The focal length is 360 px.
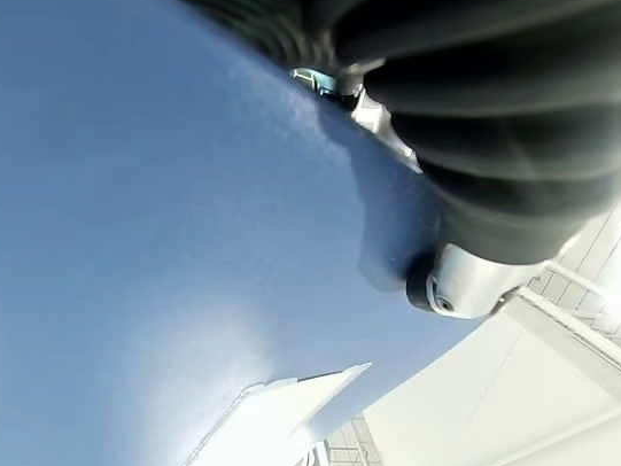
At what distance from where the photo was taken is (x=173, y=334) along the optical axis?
0.284 feet

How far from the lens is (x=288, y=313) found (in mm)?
106

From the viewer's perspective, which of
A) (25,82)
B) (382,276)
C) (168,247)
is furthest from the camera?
(382,276)

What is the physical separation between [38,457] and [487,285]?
125 millimetres

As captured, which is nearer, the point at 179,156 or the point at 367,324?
the point at 179,156

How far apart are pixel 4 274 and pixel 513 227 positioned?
3.73 inches

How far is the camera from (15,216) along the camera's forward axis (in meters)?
0.055

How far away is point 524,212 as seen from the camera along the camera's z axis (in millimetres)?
68

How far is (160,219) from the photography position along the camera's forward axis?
2.61 inches

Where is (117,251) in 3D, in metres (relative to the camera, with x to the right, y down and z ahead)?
(-0.035, 0.004, 0.065)

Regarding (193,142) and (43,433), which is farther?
(43,433)

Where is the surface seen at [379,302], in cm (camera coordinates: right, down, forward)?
(2.5, 2.5, 12.7)

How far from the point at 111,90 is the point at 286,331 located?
80 millimetres

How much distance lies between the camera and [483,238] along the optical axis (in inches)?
3.35

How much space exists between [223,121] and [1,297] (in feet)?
0.158

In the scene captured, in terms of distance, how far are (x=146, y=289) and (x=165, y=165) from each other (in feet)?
0.091

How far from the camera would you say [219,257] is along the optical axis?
0.079m

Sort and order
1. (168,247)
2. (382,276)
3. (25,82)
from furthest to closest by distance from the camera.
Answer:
1. (382,276)
2. (168,247)
3. (25,82)

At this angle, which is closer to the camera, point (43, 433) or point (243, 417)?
point (43, 433)

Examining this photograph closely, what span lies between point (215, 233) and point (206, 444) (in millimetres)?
104

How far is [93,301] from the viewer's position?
0.226 ft

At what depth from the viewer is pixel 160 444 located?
115 mm

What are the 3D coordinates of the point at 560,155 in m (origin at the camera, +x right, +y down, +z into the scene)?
(0.037, -0.011, 0.055)
